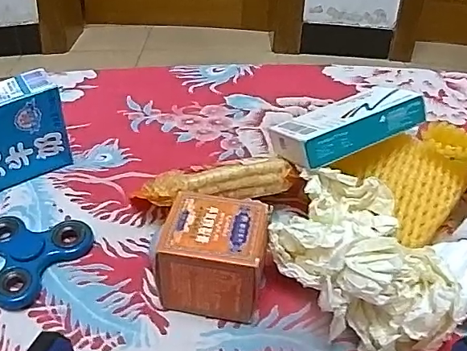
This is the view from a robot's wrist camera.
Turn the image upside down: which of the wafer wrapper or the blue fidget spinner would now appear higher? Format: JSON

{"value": "the blue fidget spinner"}

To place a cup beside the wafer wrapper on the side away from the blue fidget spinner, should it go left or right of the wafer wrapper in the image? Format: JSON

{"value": "right"}

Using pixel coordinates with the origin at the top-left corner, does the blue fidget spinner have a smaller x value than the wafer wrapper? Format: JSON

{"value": "yes"}

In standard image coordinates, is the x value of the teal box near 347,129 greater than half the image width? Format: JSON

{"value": "yes"}

